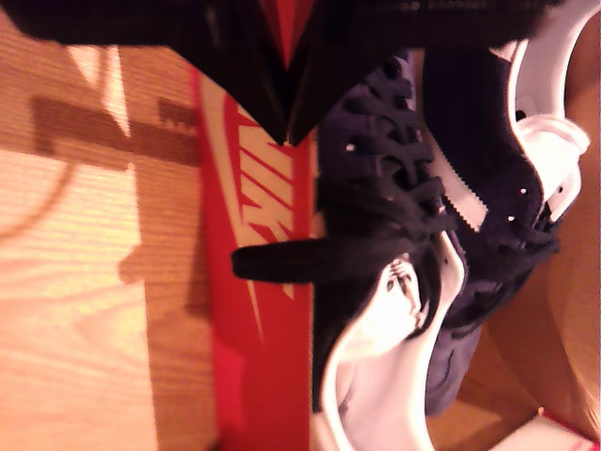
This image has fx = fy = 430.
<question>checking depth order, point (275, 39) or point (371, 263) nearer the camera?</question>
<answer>Point (275, 39).</answer>
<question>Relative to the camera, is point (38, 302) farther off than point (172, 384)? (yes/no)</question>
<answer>No.</answer>
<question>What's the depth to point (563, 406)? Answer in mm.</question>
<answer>286 millimetres, roughly.</answer>
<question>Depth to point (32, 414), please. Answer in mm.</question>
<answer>It's 173 millimetres away.</answer>
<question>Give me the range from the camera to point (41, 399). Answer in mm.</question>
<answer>Point (41, 399) sits about 175 millimetres away.</answer>
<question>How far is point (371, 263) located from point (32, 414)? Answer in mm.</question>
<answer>Roughly 151 millimetres.</answer>
